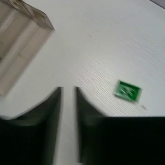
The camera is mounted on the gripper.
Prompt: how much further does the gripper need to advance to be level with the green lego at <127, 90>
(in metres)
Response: 0.097 metres

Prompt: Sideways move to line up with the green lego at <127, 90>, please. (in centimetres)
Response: 11.7 centimetres to the right

